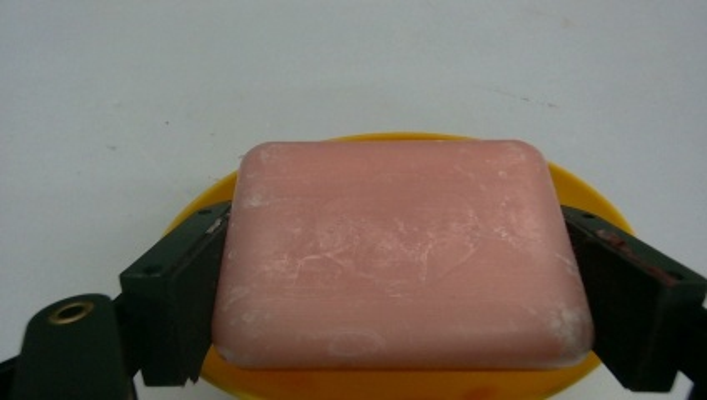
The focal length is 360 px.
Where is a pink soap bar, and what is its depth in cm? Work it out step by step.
Location: (399, 267)
Endpoints: (225, 254), (572, 254)
Size in the image = 572 - 225 = 347 px
Physical size ≈ 7.1 cm
Depth = focal length · physical size / size in the image = 360 · 7.1 / 347 = 7.4 cm
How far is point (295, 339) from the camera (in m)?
0.065
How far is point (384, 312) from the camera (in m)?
0.067
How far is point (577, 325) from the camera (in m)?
0.066
